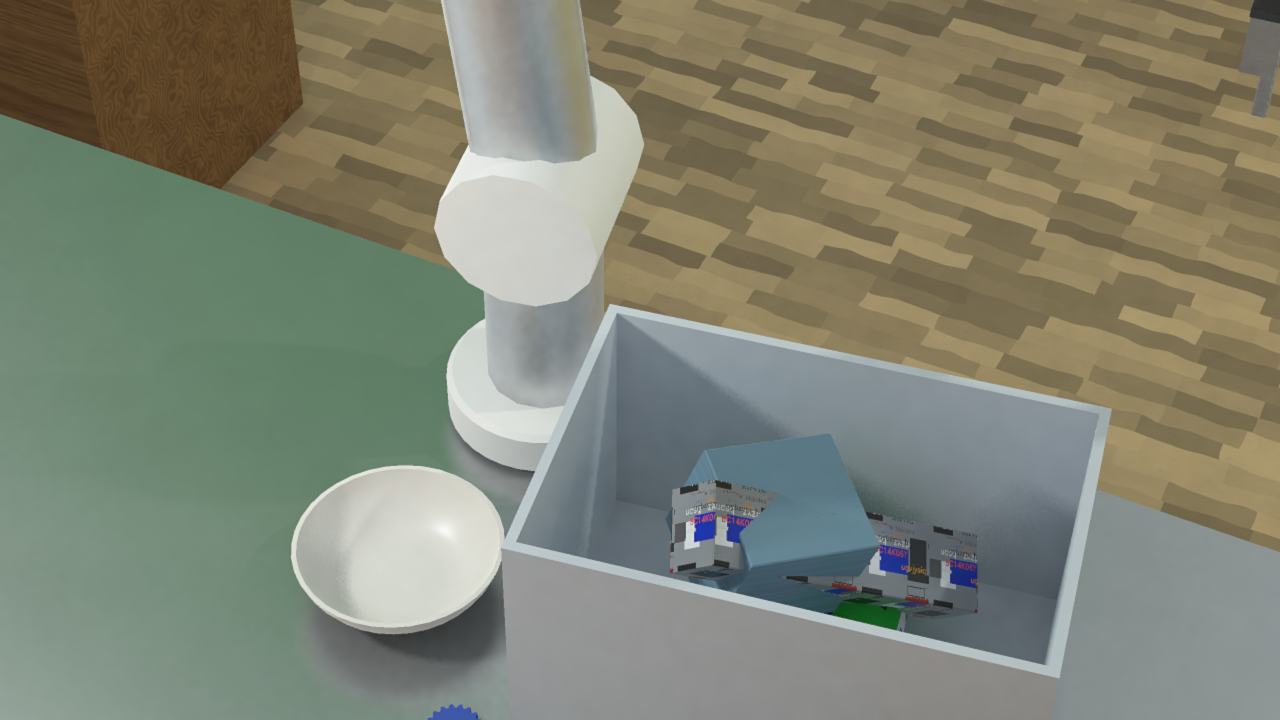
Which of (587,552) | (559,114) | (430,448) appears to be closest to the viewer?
(559,114)

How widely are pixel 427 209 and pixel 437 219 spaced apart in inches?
62.68

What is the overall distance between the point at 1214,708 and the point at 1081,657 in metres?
0.083

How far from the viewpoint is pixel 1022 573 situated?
135.6 cm

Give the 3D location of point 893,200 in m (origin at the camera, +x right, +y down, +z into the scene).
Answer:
(0.339, -0.213, 2.918)

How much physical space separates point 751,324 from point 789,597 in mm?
1528

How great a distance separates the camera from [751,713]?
1.207 meters

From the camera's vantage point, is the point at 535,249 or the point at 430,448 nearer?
the point at 535,249

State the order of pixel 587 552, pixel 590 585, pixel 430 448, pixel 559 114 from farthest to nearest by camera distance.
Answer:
pixel 430 448 → pixel 587 552 → pixel 559 114 → pixel 590 585

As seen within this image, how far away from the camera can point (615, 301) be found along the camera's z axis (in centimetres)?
277.2

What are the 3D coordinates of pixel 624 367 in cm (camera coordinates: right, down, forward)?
(-0.9, 0.5, 133.2)

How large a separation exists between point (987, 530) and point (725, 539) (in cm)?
23.0

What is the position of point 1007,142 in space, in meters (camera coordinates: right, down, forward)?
(0.506, -0.299, 3.008)

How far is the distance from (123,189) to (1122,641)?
31.67 inches

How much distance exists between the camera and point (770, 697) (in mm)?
1192

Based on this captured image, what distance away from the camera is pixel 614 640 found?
1.197 meters

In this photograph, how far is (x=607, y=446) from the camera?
135.6cm

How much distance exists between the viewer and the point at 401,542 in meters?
1.390

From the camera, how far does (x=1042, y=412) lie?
4.127 ft

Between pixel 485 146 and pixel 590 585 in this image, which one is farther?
pixel 485 146

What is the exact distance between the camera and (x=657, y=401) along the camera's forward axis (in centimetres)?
134.4

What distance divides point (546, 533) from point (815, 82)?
1947 millimetres
